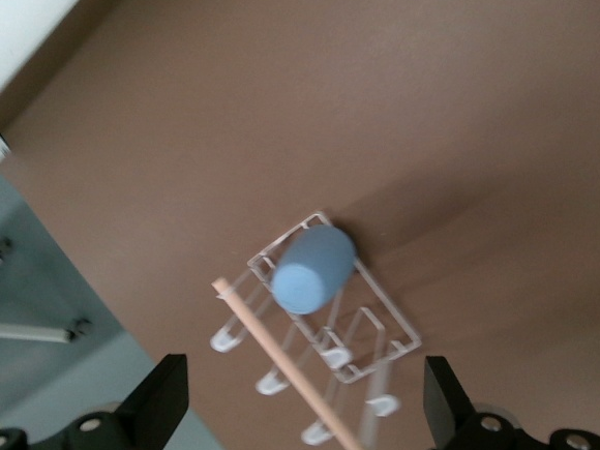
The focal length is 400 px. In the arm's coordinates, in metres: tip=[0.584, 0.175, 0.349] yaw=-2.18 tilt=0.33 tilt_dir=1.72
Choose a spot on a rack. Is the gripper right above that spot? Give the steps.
Rack: at (401, 330)
Where the gripper would land: (395, 174)
Gap right in the image: about 0.015 m
Gap up in the image: about -0.217 m
Image right, in the arm's axes = (cos(yaw), sin(yaw)) = (cos(-2.18), sin(-2.18)) = (-0.572, -0.820)
Image up, in the arm's axes = (-sin(yaw), cos(yaw)) = (0.820, -0.572)
Move = gap right * image right + gap up * image up = 0.015 * (-0.572, -0.820) + (-0.217) * (0.820, -0.572) = (-0.187, 0.112) m
Goal = tip + move = (0.584, 0.175) + (-0.187, 0.112) = (0.397, 0.287) m
Length of the move = sqrt((-0.187)^2 + 0.112^2) = 0.218 m
Lined up (within 0.02 m)? 0.218 >= 0.02, so no
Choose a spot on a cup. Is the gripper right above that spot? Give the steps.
Cup: at (309, 270)
Where the gripper would land: (395, 174)
Gap right in the image: about -0.065 m
Gap up in the image: about -0.061 m
Image right, in the arm's axes = (cos(yaw), sin(yaw)) = (cos(-2.18), sin(-2.18)) = (-0.572, -0.820)
Image up, in the arm's axes = (-sin(yaw), cos(yaw)) = (0.820, -0.572)
Move = gap right * image right + gap up * image up = -0.065 * (-0.572, -0.820) + (-0.061) * (0.820, -0.572) = (-0.013, 0.088) m
Goal = tip + move = (0.584, 0.175) + (-0.013, 0.088) = (0.571, 0.263) m
Length of the move = sqrt((-0.013)^2 + 0.088^2) = 0.089 m
Lined up (within 0.02 m)? 0.089 >= 0.02, so no
